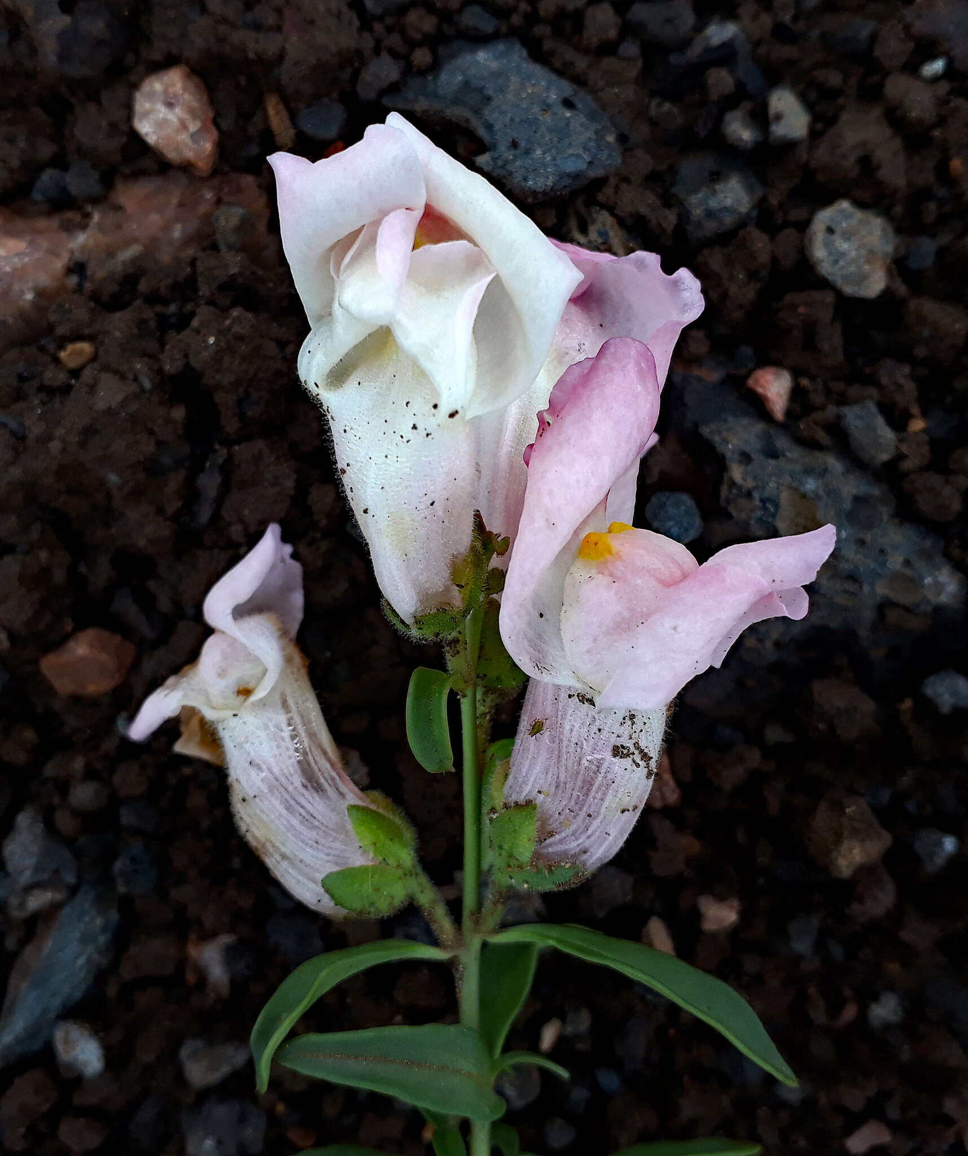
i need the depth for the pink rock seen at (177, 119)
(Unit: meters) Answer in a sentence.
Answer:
The image puts the pink rock seen at (177, 119) at a depth of 0.121m.
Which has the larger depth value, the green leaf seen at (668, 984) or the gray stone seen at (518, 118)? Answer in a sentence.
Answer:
Of the green leaf seen at (668, 984) and the gray stone seen at (518, 118), the more distant from the viewpoint is the gray stone.
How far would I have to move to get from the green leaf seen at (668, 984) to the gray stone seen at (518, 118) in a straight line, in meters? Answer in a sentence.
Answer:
The distance of the green leaf seen at (668, 984) from the gray stone seen at (518, 118) is about 0.077m.
